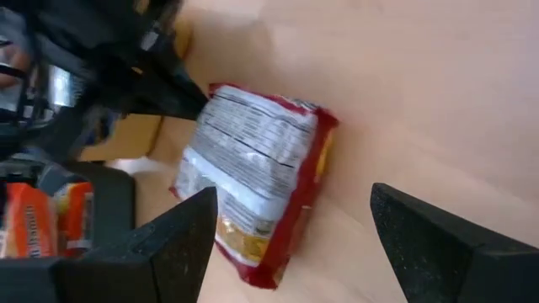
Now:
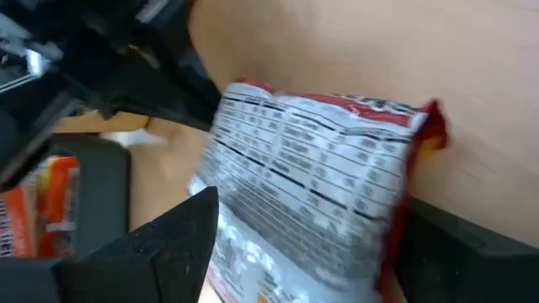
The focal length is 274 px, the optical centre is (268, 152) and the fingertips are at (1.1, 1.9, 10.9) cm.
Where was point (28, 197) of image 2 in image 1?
[52, 217]
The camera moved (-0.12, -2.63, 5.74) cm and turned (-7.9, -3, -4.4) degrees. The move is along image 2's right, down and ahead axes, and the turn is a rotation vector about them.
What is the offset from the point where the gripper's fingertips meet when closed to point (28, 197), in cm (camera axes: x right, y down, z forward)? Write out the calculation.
In image 1: (52, 217)
Lens distortion: small
With the camera's turn undone = (52, 217) rotated by (7.9, 3, 4.4) degrees = (75, 161)
Disparity in x = 75 - 28 = 47 px
Pixels from centre = 75 - 268 = -193 px
Depth = (focal length × move right - pixels from centre × move ahead) / disparity = (274 × (-0.12) - (-193) × 5.74) / 47 = (-32.88 - (-1107.82)) / 47 = 1074.94 / 47 = 22.9 cm
Right of the camera ≈ -20.4 cm
Down from the camera ≈ 3.9 cm
Offset = (right, down, depth) - fingertips = (-20.4, 3.9, 22.9) - (1.1, 1.9, 10.9) = (-21.5, 2.0, 12.0) cm
Between the fingers? no
